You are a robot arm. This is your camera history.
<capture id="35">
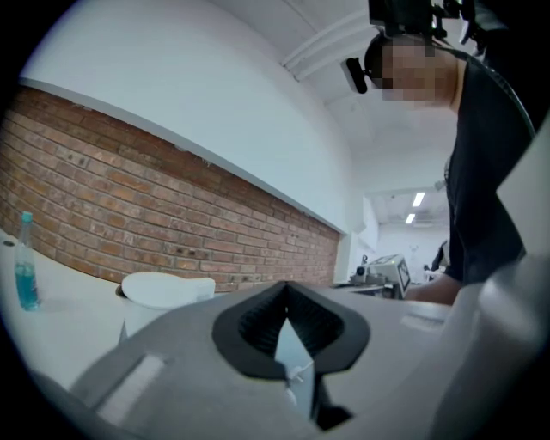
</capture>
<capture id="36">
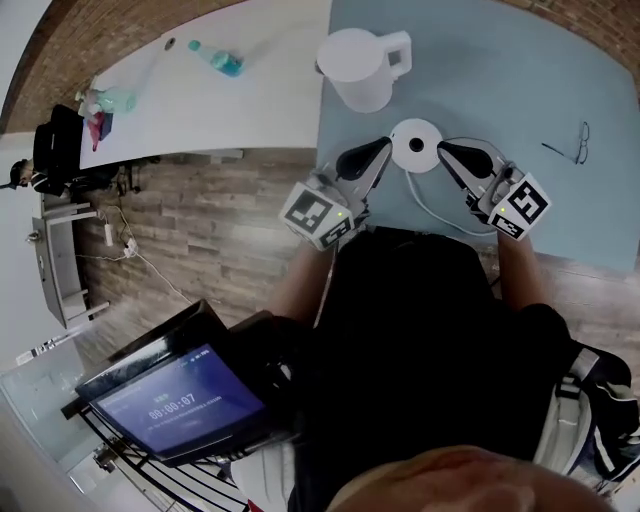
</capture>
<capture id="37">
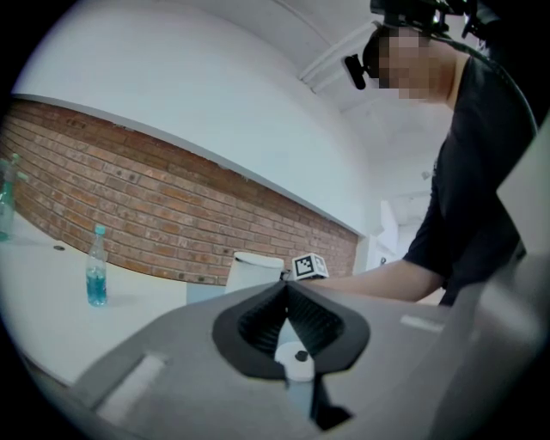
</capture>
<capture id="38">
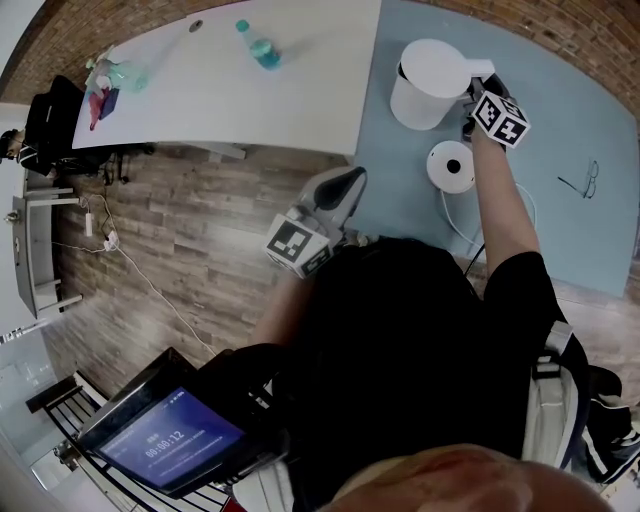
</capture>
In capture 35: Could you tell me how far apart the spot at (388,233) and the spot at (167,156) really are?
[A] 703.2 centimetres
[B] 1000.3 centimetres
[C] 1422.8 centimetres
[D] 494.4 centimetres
[A] 703.2 centimetres
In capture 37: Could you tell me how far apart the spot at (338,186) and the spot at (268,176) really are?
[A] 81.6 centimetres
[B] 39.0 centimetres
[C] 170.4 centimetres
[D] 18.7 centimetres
[A] 81.6 centimetres
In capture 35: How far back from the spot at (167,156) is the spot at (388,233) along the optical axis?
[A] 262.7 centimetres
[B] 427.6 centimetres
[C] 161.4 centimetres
[B] 427.6 centimetres
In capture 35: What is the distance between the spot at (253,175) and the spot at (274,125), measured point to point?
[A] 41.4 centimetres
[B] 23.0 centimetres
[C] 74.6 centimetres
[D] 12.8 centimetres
[A] 41.4 centimetres
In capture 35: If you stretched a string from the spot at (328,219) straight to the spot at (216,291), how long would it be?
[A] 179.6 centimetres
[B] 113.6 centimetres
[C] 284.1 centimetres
[B] 113.6 centimetres
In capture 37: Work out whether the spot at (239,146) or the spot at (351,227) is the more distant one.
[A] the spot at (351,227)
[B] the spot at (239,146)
[A] the spot at (351,227)
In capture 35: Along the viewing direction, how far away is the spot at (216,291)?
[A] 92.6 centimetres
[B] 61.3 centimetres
[B] 61.3 centimetres
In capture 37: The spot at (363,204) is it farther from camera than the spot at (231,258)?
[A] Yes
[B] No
[A] Yes
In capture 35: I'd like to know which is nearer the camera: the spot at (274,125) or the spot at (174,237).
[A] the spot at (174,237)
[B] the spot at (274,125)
[A] the spot at (174,237)
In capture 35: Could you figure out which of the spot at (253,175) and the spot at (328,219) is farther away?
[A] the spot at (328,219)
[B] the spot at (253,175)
[A] the spot at (328,219)
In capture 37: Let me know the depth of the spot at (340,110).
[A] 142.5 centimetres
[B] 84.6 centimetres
[A] 142.5 centimetres
